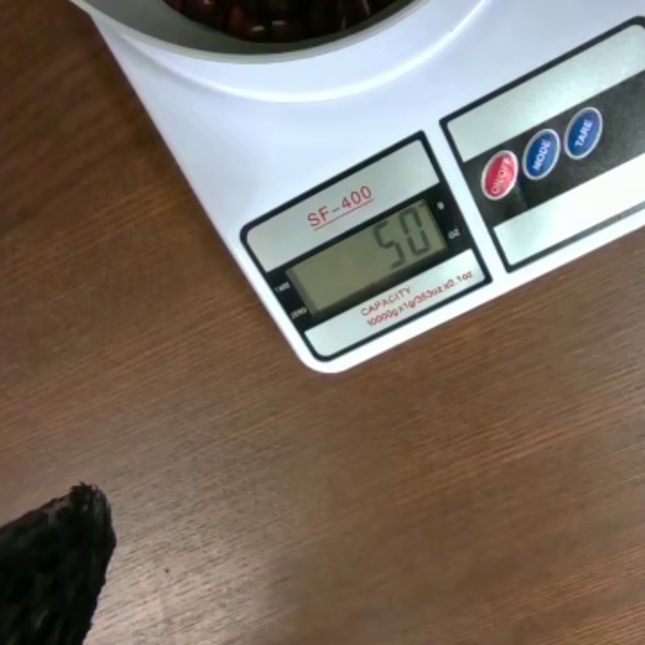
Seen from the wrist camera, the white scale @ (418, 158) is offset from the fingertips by 0.008 m to the right.
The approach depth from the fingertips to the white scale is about 0.119 m.
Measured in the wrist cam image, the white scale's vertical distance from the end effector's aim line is 0.038 m up.
